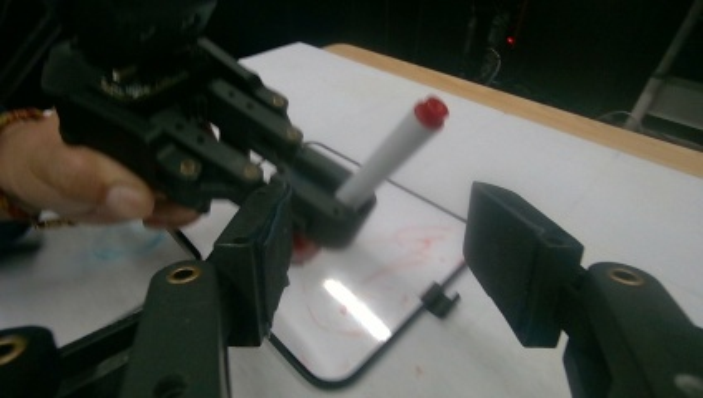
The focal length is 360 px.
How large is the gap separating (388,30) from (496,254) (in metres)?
1.80

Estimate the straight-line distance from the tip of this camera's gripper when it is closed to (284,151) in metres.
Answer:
0.07

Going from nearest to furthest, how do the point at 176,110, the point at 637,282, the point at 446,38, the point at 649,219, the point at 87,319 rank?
the point at 637,282
the point at 176,110
the point at 87,319
the point at 649,219
the point at 446,38

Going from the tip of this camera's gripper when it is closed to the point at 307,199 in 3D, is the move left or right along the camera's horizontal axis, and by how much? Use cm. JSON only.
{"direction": "left", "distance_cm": 2.5}

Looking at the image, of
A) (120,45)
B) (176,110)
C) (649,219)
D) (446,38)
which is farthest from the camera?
(446,38)

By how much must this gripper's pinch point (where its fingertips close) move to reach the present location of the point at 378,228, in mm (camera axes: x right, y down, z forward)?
(12, 15, 155)

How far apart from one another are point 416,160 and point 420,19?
1.55 meters

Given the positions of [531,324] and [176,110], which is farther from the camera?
[176,110]

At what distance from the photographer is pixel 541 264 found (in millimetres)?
73

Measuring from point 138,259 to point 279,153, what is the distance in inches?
6.29

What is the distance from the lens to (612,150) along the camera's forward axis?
0.35 metres

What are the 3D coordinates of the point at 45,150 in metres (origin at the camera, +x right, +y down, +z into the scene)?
(-0.130, -0.021, 0.152)

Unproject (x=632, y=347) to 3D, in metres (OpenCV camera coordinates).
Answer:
(0.041, 0.021, 0.052)

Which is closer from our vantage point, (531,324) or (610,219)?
(531,324)

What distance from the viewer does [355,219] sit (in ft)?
0.46

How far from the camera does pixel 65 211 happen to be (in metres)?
0.18

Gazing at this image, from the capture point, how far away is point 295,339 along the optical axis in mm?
200

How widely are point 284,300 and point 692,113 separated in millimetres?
1652

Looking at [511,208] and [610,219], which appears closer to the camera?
[511,208]

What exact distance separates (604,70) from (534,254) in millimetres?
1761

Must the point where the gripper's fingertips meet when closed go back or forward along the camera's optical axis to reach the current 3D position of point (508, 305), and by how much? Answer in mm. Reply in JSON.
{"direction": "back", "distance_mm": 28}

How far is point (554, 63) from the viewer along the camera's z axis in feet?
5.26

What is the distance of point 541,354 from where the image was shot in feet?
0.64

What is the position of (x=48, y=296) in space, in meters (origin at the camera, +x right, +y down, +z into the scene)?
(-0.194, 0.063, 0.230)

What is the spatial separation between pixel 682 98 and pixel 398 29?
1.13m

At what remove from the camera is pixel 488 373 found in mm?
187

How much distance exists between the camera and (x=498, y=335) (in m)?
0.20
